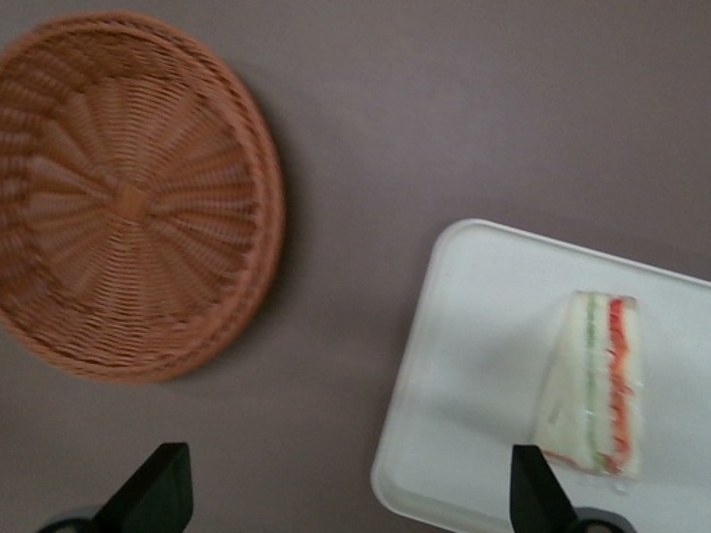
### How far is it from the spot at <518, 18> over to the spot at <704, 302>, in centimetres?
26.9 cm

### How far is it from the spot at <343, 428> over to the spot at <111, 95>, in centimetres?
35.1 cm

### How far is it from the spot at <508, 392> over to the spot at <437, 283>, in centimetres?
11.0 cm

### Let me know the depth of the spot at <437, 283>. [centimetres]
44.9 cm

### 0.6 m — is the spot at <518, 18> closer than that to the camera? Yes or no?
yes

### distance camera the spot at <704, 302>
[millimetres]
409 mm

